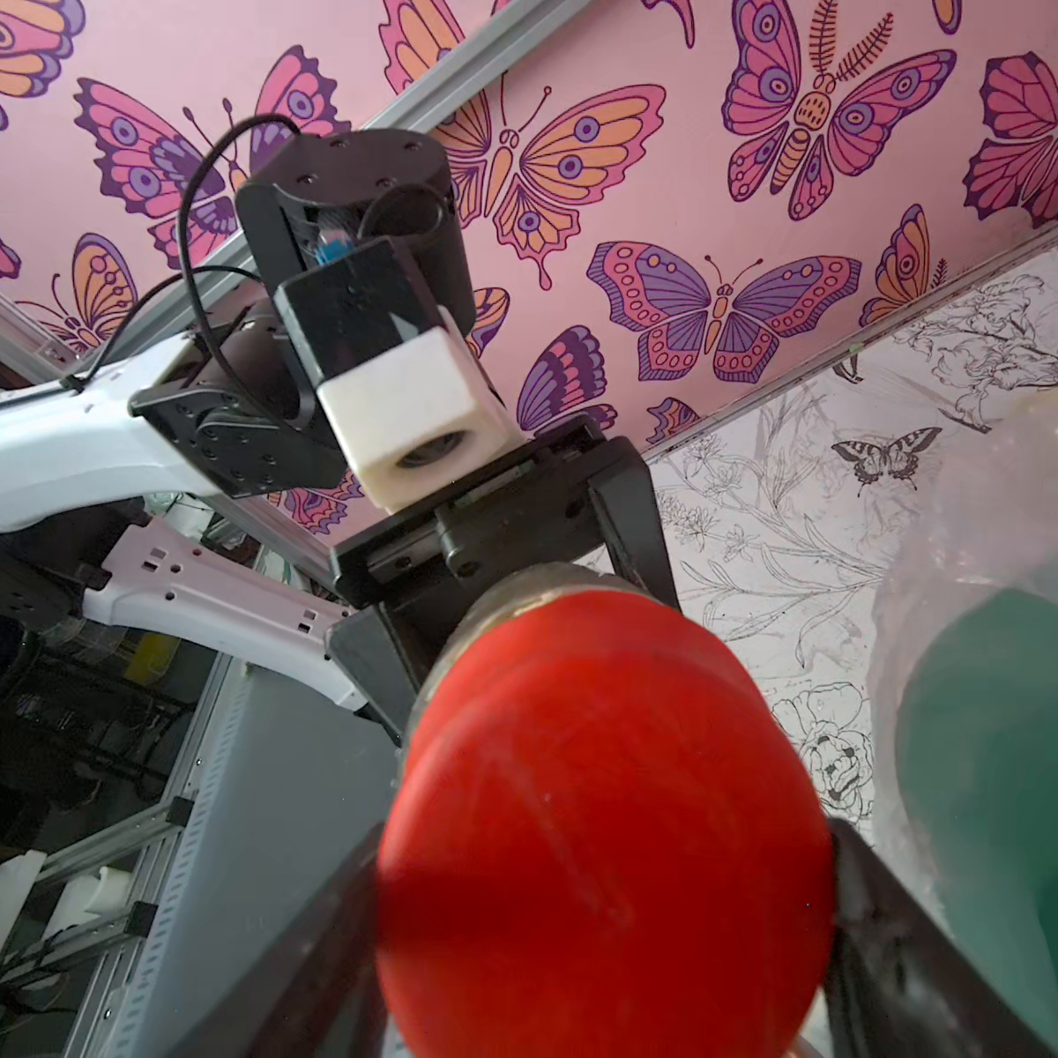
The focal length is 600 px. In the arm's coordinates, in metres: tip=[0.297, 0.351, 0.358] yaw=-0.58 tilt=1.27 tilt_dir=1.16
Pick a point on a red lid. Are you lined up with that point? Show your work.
Red lid: pixel (600, 825)
Where the gripper would land if lowered straight down: (610, 858)
Gap right in the image ~ 0.010 m
Gap up in the image ~ -0.003 m
Image right, in the arm's axes = (cos(yaw), sin(yaw)) = (cos(-0.58), sin(-0.58)) = (0.836, -0.548)
Image up, in the arm's axes = (-sin(yaw), cos(yaw)) = (0.548, 0.836)
Move = gap right * image right + gap up * image up = 0.010 * (0.836, -0.548) + (-0.003) * (0.548, 0.836) = (0.007, -0.008) m
Target = tip + move = (0.297, 0.351) + (0.007, -0.008) = (0.304, 0.343) m
Distance to move = sqrt(0.007**2 + (-0.008)**2) = 0.011 m
Lined up (within 0.02 m)? 0.011 < 0.02, so yes
